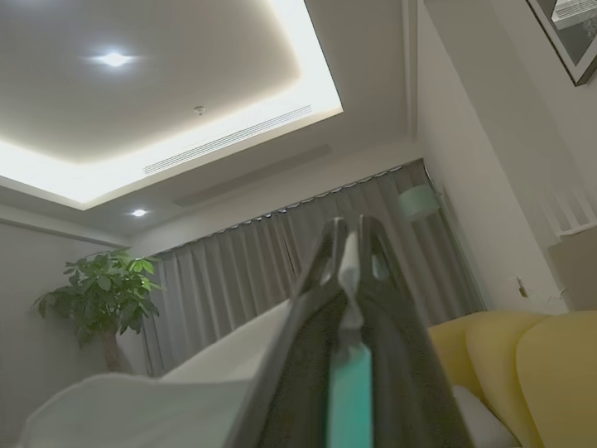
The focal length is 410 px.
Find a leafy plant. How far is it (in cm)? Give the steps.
Location: (103, 298)
Endpoints: (87, 257), (105, 333)
Size in pixels = √((105 - 87)² + (333 - 257)²) = 78 px
True size ≈ 58.5 cm
Depth = focal length · true size / size in pixels = 410 · 58.5 / 78 = 307.5 cm
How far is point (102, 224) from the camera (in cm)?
370.7
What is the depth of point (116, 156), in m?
2.986
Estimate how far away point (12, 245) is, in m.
2.780
